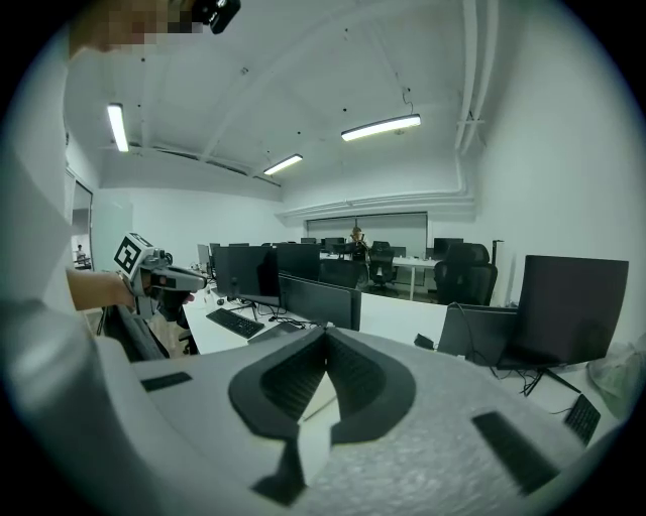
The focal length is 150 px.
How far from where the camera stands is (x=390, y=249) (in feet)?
9.029

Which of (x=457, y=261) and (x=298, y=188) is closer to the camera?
(x=457, y=261)

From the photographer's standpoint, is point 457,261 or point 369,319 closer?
point 369,319

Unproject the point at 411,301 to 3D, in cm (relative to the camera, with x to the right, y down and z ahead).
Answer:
(68.2, 38.5, 108.5)

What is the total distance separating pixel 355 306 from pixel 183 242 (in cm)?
422.9

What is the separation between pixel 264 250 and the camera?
2.802 feet

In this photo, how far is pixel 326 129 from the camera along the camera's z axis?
2.607 meters

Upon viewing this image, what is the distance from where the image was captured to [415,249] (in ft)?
10.816

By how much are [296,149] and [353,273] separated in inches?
134.58

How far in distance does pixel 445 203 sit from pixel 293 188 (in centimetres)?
453.8

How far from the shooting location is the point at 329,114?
2176 mm

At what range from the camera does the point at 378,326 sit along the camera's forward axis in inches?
32.09

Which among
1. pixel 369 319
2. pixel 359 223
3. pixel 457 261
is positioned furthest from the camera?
pixel 359 223

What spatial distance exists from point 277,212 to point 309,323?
5012 millimetres

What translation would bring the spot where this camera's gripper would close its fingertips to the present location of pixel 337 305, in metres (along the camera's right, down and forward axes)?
(0.070, 0.213, 0.639)

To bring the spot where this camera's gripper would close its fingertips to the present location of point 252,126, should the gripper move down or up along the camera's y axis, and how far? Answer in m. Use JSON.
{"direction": "up", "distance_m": 2.611}

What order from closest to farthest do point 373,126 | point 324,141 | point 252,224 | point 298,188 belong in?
point 373,126 < point 324,141 < point 252,224 < point 298,188

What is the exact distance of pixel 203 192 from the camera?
3.230m

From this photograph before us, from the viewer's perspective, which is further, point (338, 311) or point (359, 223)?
point (359, 223)

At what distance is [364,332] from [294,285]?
49.5 centimetres

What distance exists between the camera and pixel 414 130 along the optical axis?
2237mm

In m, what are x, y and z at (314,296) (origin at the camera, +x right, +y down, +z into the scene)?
(-0.060, 0.243, 0.831)

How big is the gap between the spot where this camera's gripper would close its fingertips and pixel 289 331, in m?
0.759

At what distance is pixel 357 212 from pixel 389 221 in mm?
884

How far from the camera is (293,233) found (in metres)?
5.413

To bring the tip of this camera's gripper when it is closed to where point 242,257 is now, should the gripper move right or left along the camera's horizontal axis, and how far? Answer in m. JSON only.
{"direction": "left", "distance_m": 0.526}

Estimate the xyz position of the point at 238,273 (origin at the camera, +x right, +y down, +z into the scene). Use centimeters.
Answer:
(-58.7, 13.8, 95.0)
